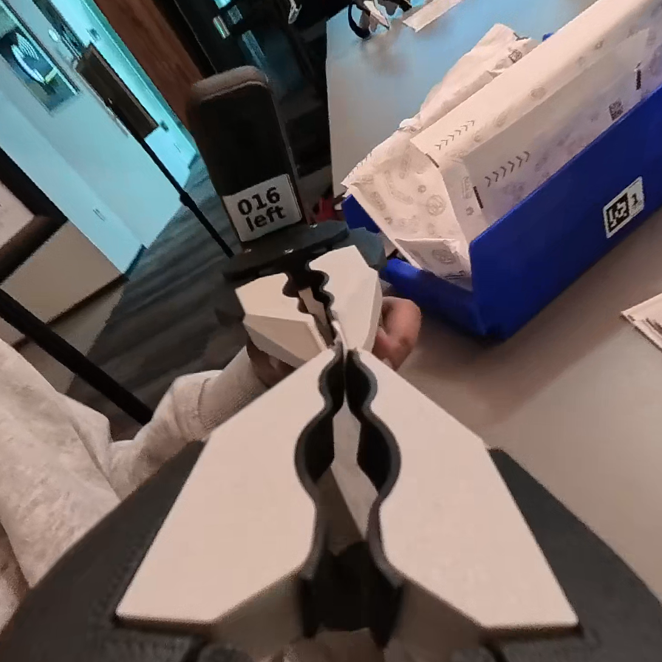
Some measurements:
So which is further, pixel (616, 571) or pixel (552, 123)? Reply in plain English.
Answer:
Pixel (552, 123) is further.
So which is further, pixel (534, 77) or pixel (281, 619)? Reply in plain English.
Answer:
Pixel (534, 77) is further.
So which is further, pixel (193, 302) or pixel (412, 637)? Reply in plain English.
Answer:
Pixel (193, 302) is further.
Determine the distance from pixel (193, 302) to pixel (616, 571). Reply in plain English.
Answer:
Roughly 3107 mm.
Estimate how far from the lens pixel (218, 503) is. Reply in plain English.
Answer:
Pixel (218, 503) sits about 79 mm away.
